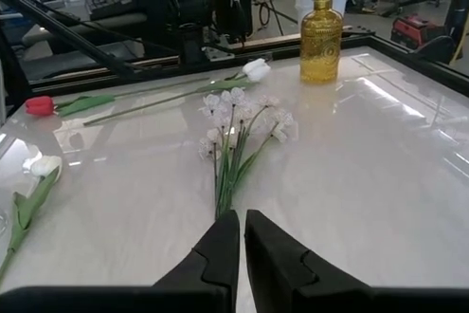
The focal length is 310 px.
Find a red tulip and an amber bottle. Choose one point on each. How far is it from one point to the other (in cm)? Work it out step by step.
Red tulip: pixel (40, 105), depth ≈ 54.7 cm
Amber bottle: pixel (320, 28), depth ≈ 47.5 cm
Offset in the image plane ≈ 49.1 cm
Depth offset = 54.7 − 47.5 = 7.2 cm
Straight-line distance = √(offset in the image plane² + depth offset²) = √(49.1² + 7.2²) = 49.6 cm
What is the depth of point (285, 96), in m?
0.500
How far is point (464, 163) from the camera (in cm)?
31.4
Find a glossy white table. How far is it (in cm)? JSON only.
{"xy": [399, 179], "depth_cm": 30.7}
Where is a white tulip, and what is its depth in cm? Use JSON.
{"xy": [44, 167], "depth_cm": 36.7}
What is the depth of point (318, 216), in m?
0.281
